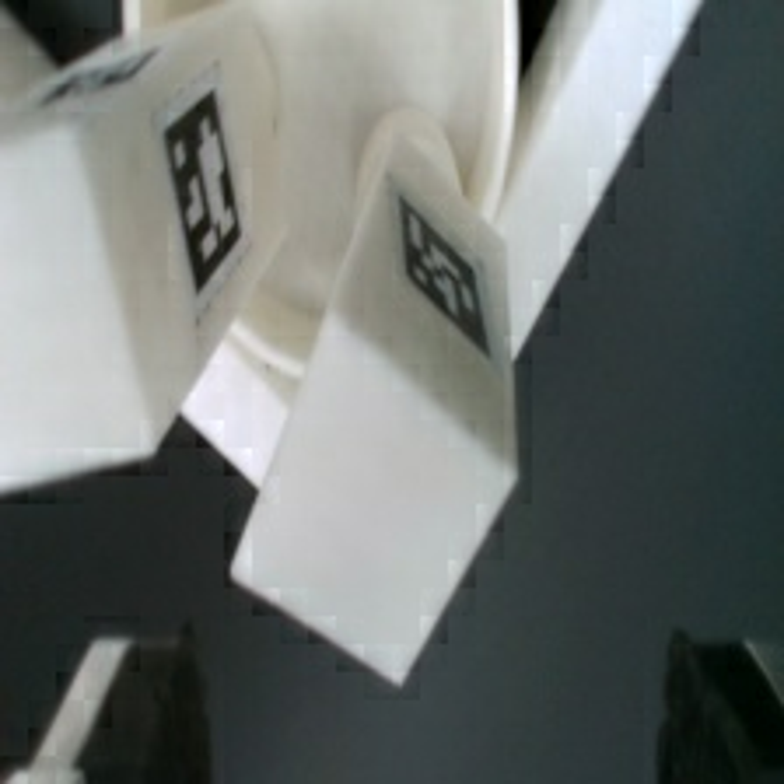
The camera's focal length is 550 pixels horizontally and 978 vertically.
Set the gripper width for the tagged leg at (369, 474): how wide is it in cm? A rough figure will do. 4
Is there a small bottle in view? No.
